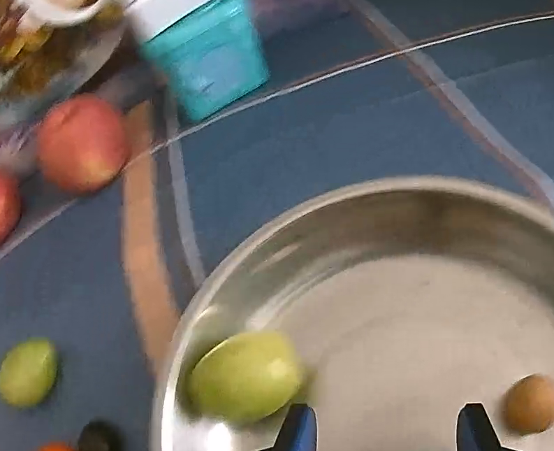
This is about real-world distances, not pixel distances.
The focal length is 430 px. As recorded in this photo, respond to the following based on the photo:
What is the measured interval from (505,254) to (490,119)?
11.4 cm

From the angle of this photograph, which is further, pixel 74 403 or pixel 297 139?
pixel 297 139

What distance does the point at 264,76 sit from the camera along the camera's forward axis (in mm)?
341

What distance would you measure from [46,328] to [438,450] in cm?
26.3

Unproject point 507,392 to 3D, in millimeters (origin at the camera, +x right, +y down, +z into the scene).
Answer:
(104, 75, 165)

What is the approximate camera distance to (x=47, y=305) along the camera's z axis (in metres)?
0.279

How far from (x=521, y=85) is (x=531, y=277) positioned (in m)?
0.169

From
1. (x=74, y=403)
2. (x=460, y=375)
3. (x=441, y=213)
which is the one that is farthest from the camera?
(x=74, y=403)

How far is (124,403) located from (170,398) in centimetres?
5.8

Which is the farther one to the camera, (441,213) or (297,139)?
(297,139)

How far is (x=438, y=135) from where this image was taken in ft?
0.853

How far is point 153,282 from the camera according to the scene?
0.831 ft

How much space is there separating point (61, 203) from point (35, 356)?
0.150 metres

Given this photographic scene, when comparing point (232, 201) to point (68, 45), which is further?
point (68, 45)

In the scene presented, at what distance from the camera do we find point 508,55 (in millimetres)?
294

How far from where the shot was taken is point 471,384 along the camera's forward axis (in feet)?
0.569

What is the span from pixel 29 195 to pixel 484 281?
400mm

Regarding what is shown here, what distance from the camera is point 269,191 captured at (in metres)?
0.264

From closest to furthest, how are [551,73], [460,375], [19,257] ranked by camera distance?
[460,375] → [551,73] → [19,257]

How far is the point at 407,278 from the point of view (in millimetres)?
210

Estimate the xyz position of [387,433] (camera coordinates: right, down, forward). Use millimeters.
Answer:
(48, 94, 174)

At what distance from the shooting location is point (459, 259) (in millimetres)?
204

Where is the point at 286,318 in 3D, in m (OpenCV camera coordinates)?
(0.004, 0.047, 0.217)
